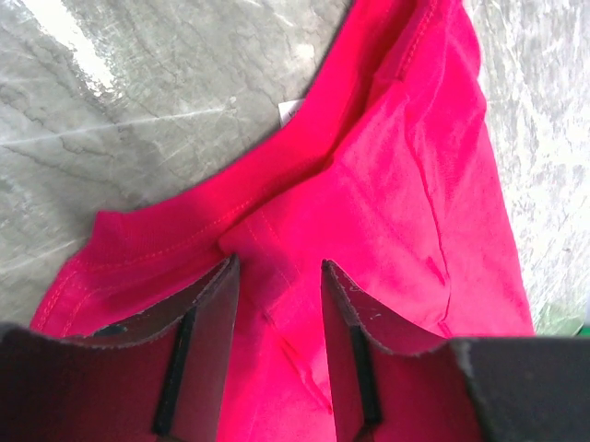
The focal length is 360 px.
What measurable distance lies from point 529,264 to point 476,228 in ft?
0.55

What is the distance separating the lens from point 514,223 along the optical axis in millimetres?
325

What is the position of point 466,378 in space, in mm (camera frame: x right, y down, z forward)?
(16, 14, 32)

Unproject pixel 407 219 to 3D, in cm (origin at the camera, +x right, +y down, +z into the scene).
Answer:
(6.6, -0.2, 21.0)

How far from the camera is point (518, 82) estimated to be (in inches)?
10.02

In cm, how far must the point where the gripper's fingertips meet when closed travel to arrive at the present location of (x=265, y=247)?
1.0

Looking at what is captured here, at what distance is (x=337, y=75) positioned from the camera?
0.16 m

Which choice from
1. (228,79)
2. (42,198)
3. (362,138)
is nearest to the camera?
(42,198)

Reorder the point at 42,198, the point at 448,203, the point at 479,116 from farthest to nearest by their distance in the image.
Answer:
the point at 448,203 → the point at 479,116 → the point at 42,198

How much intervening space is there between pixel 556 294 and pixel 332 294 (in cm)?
50.3

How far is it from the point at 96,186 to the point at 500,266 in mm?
311

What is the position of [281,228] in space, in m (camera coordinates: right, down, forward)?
(-0.005, 0.002, 0.153)

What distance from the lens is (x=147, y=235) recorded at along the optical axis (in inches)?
5.27

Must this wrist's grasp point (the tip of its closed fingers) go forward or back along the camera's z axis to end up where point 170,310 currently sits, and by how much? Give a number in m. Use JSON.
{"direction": "back", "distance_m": 0.061}

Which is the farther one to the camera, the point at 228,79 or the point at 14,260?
the point at 228,79

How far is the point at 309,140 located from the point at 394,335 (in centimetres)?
10.1

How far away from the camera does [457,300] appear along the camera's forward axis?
0.29 metres

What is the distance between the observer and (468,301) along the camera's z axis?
29.9 centimetres

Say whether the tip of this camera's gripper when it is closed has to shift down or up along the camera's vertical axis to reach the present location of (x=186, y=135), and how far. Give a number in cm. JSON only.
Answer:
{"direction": "up", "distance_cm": 5.0}

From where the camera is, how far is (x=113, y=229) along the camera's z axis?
12.7 cm

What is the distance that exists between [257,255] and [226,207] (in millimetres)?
24

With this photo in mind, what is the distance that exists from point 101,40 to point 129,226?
60 millimetres

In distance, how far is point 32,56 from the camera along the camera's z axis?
0.10 meters

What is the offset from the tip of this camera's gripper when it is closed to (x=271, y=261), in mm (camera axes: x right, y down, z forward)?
(-4, -1, 7)

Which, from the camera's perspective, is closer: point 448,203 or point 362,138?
point 362,138

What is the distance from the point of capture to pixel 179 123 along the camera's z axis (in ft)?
0.43
